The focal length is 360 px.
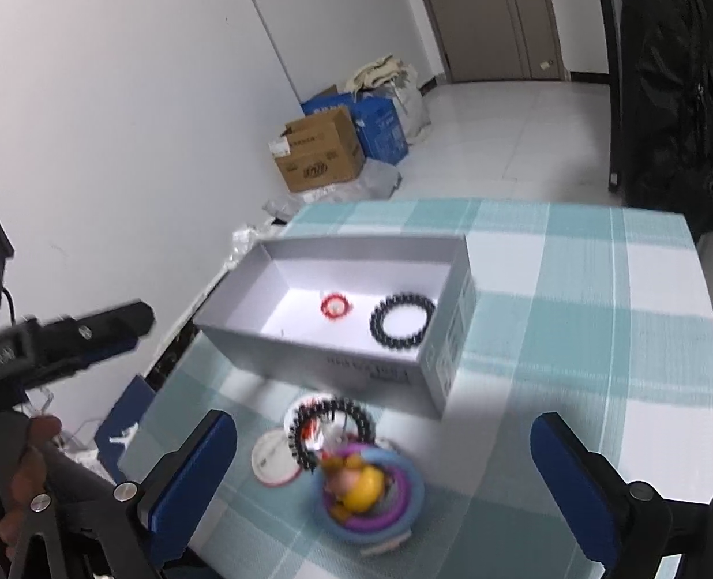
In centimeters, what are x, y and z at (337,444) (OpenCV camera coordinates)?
(-1.2, 9.0, 19.3)

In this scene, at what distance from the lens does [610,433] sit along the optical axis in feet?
0.473

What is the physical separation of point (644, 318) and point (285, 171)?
3.864 feet

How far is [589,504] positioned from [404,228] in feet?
1.027

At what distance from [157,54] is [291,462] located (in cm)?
115.2

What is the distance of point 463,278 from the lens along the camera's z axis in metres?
0.213

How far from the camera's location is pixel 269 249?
1.004 ft

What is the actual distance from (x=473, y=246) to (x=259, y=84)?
1178mm

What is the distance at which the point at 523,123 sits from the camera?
139.6 cm

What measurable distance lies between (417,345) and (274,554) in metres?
0.166

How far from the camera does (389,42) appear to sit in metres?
1.710

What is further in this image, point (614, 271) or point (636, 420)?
point (614, 271)

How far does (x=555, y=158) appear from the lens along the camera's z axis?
110.4 centimetres

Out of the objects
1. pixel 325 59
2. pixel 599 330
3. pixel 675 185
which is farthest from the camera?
pixel 325 59

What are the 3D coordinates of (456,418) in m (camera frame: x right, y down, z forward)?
(0.057, 0.075, 0.191)

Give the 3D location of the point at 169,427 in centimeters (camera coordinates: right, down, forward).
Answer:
(-16.7, 11.7, 26.5)

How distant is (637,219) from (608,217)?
0.030 meters

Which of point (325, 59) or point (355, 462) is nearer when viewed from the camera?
point (355, 462)

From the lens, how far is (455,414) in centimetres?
19.4

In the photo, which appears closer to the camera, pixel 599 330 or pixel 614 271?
pixel 599 330

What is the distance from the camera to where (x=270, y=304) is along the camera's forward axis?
0.320 meters

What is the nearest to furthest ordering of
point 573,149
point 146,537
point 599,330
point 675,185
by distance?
point 146,537
point 599,330
point 675,185
point 573,149

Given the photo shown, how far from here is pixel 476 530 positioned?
14.0 cm
